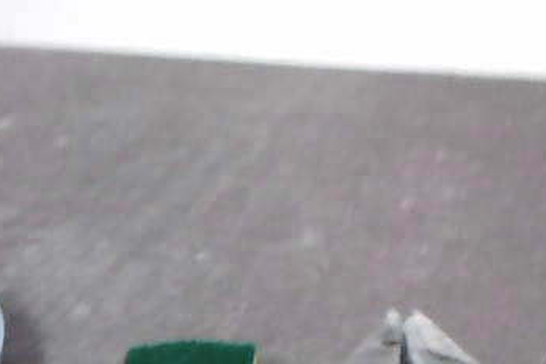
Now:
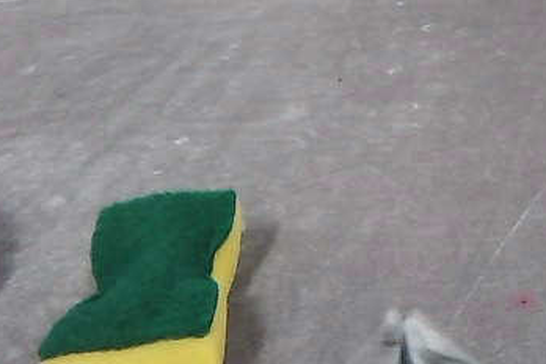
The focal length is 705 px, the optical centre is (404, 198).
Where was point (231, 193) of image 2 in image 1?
[250, 348]
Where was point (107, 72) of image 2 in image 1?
[136, 160]
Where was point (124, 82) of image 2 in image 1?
[152, 174]
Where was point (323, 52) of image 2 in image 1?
[343, 169]
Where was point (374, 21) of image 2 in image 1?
[392, 139]
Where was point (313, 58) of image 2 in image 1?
[332, 176]
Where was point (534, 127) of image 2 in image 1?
[531, 295]
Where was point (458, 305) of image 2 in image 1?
out of view
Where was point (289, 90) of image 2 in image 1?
[307, 210]
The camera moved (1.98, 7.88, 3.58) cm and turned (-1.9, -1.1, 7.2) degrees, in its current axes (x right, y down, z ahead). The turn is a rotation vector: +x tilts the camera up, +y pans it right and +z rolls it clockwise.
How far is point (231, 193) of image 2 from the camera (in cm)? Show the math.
Same point in image 1: (250, 348)
Lens distortion: small
Without the rotation = (250, 348) rotated by (1.9, 1.1, -7.2) degrees = (283, 340)
Shift in y = 340 - 193 = 147 px
Pixels from centre = 340 - 198 = 142 px
Depth = (focal length × move down - pixels from centre × move ahead) / shift = (705 × 7.88 - 142 × 3.58) / 147 = (5555.4 - 508.36) / 147 = 5047.04 / 147 = 34.3 cm
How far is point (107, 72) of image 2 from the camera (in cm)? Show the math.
Same point in image 1: (136, 160)
Lens distortion: small
Without the rotation = (136, 160) rotated by (1.9, 1.1, -7.2) degrees = (147, 170)
Shift in y = 170 - 72 = 98 px
Pixels from centre = 170 - 198 = -28 px
Depth = (focal length × move down - pixels from centre × move ahead) / shift = (705 × 7.88 - (-28) × 3.58) / 98 = (5555.4 - (-100.24)) / 98 = 5655.64 / 98 = 57.7 cm
